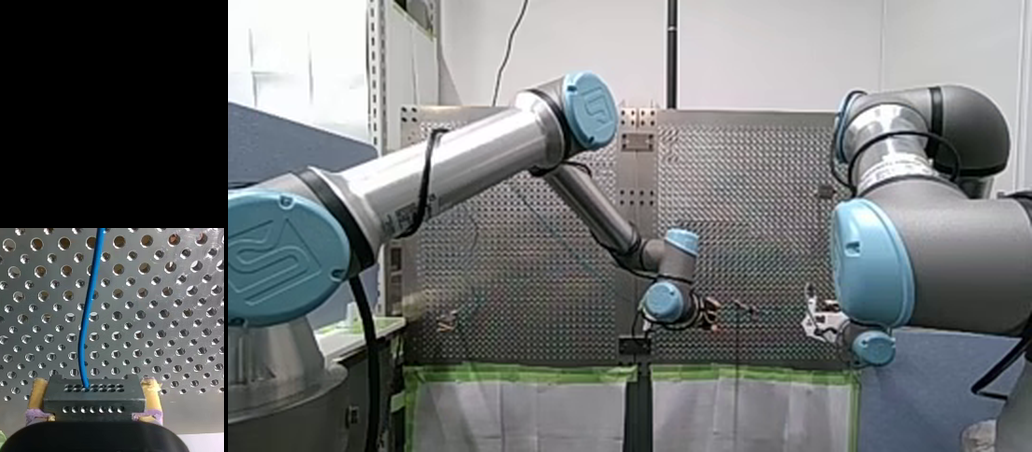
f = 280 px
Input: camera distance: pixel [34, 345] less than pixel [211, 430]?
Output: Yep.
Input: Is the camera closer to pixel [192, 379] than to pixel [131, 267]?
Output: Nope.
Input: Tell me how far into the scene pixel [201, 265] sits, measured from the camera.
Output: 0.225 m or so.
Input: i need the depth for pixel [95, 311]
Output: 0.235 m.
